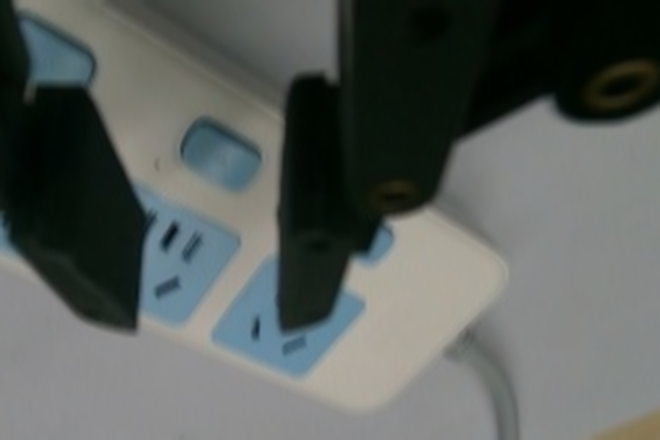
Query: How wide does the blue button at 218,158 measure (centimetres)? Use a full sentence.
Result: The true width of the blue button at 218,158 is 1.2 centimeters.
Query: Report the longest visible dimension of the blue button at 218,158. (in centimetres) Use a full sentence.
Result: At its longest, the blue button at 218,158 measures roughly 1.8 centimeters.
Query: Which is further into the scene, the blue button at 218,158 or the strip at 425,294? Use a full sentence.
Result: Of the blue button at 218,158 and the strip at 425,294, the one farther from the camera is the strip.
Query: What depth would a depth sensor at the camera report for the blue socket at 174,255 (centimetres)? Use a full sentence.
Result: The camera sees the blue socket at 174,255 at a depth of 14.7 centimeters.
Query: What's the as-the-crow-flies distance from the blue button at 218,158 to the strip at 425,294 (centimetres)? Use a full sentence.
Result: The blue button at 218,158 and the strip at 425,294 are 7.2 centimeters apart.
